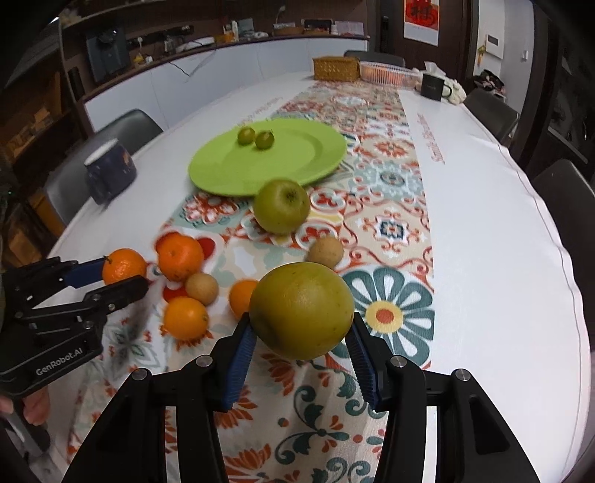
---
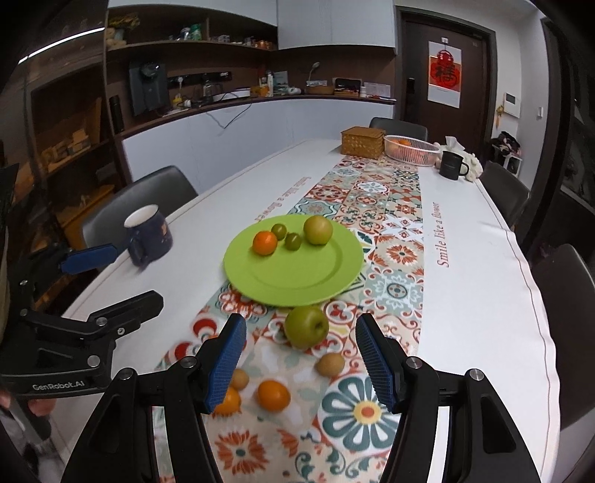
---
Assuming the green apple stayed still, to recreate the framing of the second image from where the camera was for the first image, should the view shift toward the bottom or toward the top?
toward the top
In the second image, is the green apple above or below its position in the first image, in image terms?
below
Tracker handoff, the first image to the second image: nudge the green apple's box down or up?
down
